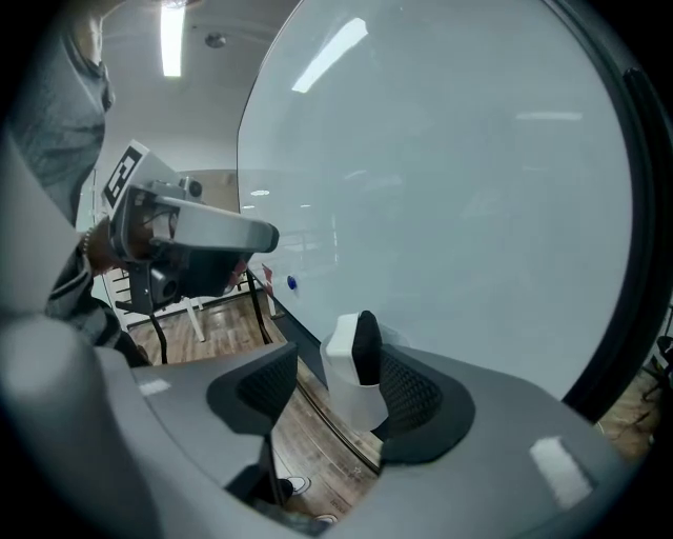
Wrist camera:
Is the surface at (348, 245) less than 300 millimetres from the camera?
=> yes
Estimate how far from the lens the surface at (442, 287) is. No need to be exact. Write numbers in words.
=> one hundred millimetres
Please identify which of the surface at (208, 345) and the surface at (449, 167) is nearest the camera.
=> the surface at (449, 167)
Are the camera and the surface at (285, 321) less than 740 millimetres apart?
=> yes
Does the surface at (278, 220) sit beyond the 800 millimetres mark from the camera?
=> no
